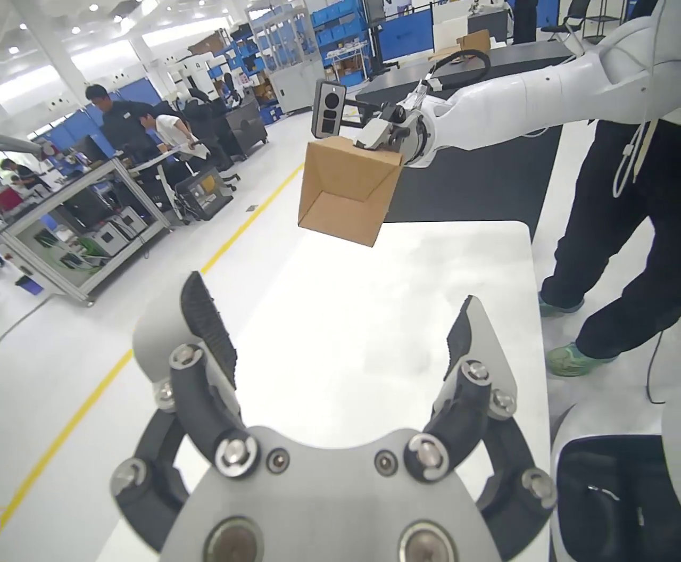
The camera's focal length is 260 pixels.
The carton near (344, 192) is how far from the camera? Answer in a sentence.
That's 0.2 meters.

The spot at pixel (405, 362) is how far from the camera? Answer in a sentence.
That's 0.4 meters.

The spot at pixel (487, 187) is how far from the camera? Answer in a sentence.
That's 1.1 meters.

The spot at pixel (59, 282) is how far from the camera? Answer in a sentence.
That's 2.1 meters.

The spot at pixel (317, 50) is how far from the camera? Answer in a sentence.
That's 5.2 meters.

The spot at pixel (407, 265) is how far from the camera? Answer in a sentence.
That's 0.6 meters.

Need depth of the spot at pixel (90, 146) from the camera. Tell me briefly.
Roughly 2.6 meters from the viewpoint.

